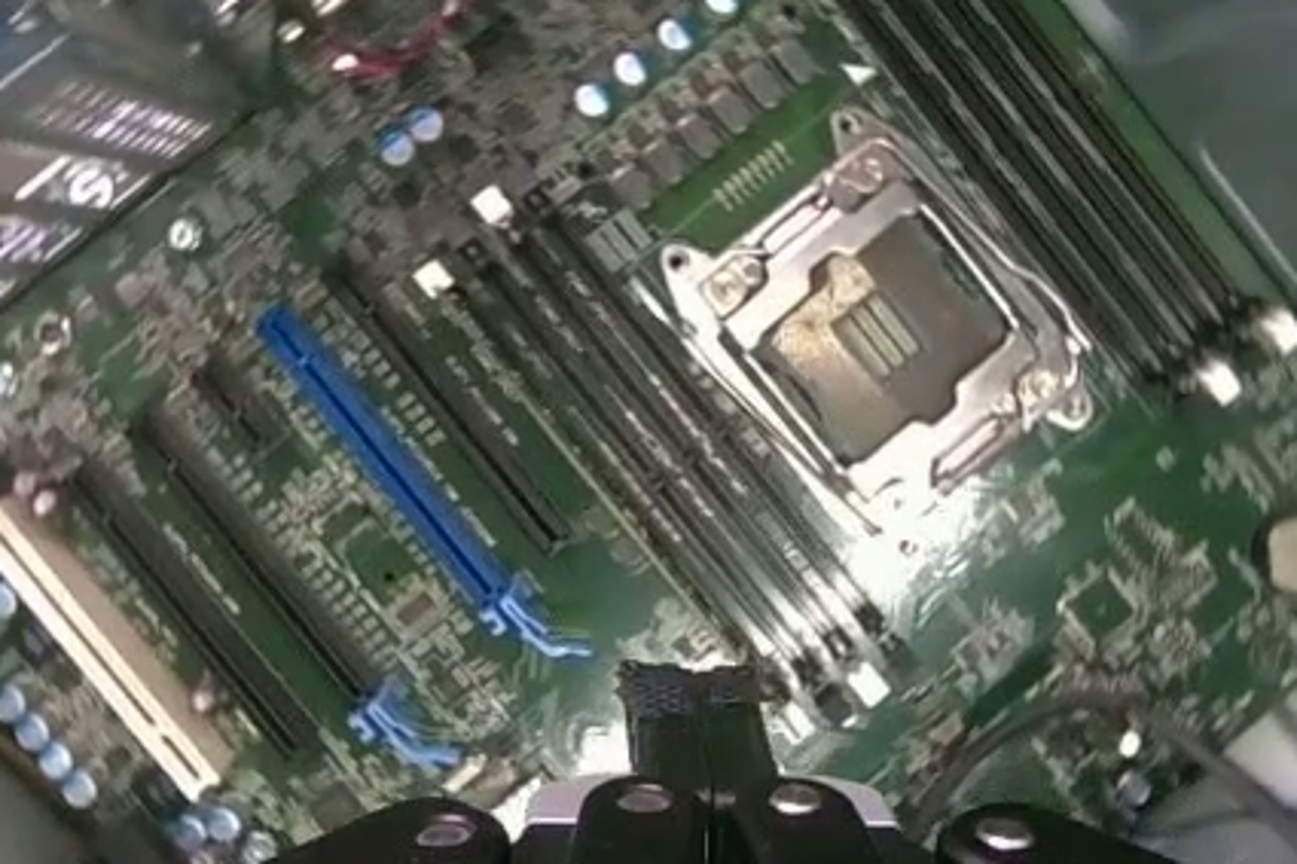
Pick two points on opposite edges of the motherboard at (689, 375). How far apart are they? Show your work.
Real size: about 32.2 cm
Edge pixels: (100, 817), (1104, 65)
Size in the image = sqrt((1104 - 100)^2 + (817 - 65)^2) = 1254 px
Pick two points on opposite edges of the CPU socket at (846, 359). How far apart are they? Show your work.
Real size: about 7.7 cm
Edge pixels: (770, 432), (985, 228)
Size in the image = sqrt((985 - 770)^2 + (432 - 228)^2) = 296 px
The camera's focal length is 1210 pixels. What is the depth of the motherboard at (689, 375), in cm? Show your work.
Distance = focal length * real size / size in the image = 1210 * 32.2 / 1254 = 31.1 cm
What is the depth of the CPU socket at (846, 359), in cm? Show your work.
Distance = focal length * real size / size in the image = 1210 * 7.7 / 296 = 31.5 cm
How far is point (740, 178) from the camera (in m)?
0.310
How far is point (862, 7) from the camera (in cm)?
30.8
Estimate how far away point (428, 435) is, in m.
0.307
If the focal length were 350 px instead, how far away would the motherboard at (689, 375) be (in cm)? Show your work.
Distance = focal length * real size / size in the image = 350 * 32.2 / 1254 = 9.0 cm
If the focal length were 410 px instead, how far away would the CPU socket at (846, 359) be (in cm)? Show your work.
Distance = focal length * real size / size in the image = 410 * 7.7 / 296 = 10.7 cm
